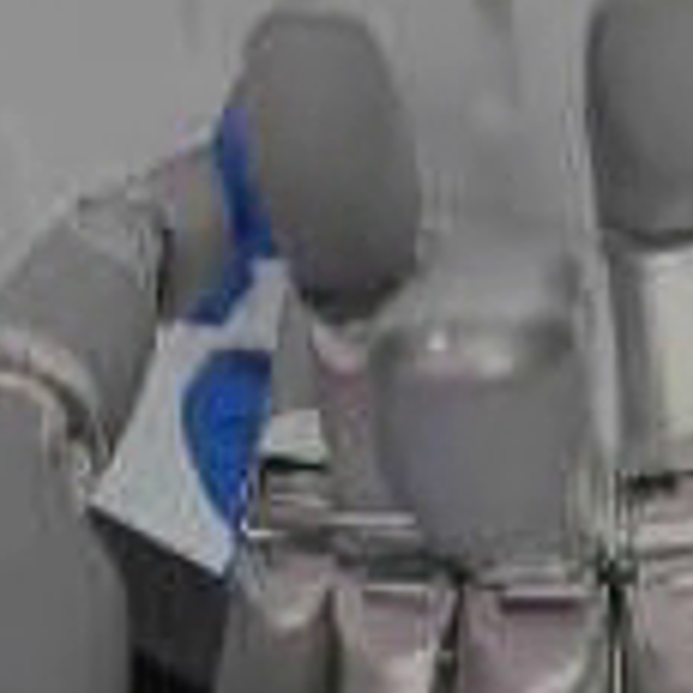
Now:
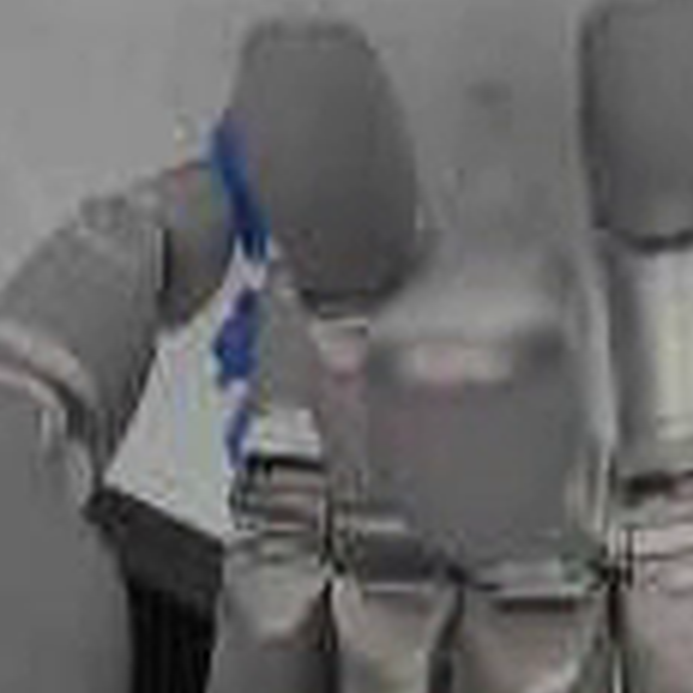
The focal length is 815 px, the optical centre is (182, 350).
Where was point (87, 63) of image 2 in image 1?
out of view
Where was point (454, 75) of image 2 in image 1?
out of view
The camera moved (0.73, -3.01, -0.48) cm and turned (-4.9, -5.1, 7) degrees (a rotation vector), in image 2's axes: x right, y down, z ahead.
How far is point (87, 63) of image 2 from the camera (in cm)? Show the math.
In image 1: out of view, so can't triangulate
Depth: about 17.7 cm
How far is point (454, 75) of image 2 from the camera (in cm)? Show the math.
In image 1: out of view, so can't triangulate
Depth: about 11.8 cm
